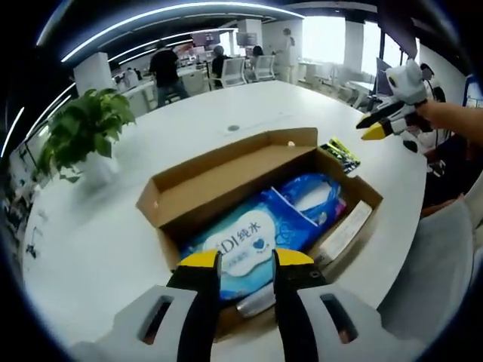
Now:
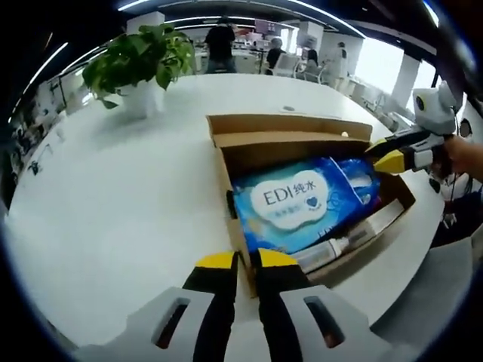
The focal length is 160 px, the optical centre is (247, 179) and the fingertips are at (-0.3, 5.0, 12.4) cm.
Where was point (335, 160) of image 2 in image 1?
[277, 188]
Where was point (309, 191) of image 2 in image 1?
[253, 234]
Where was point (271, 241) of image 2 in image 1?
[229, 289]
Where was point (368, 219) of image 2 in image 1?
[325, 243]
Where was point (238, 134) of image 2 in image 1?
[182, 185]
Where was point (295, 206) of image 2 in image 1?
[243, 253]
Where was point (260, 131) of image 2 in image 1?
[204, 172]
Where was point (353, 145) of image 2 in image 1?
[298, 159]
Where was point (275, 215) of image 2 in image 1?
[228, 265]
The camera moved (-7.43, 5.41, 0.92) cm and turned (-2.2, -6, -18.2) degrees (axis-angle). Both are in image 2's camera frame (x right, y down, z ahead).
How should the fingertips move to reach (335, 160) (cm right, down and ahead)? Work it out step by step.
Same point in image 1: (277, 188)
Lens distortion: too large to triangulate
Depth by eye ≈ 24.5 cm
Right of the camera ≈ 15.3 cm
Down from the camera ≈ -3.4 cm
From the fingertips = (right, down, depth) - fingertips = (15.3, -3.4, 24.5) - (-0.3, 5.0, 12.4) = (15.6, -8.4, 12.1) cm
Would closing now pinch that exact spot? no
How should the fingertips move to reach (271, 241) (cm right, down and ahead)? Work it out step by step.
Same point in image 1: (229, 289)
Lens distortion: too large to triangulate
Depth by eye ≈ 17.0 cm
Right of the camera ≈ 2.7 cm
Down from the camera ≈ 7.0 cm
From the fingertips = (right, down, depth) - fingertips = (2.7, 7.0, 17.0) - (-0.3, 5.0, 12.4) = (3.0, 2.0, 4.6) cm
Would closing now pinch that exact spot? no
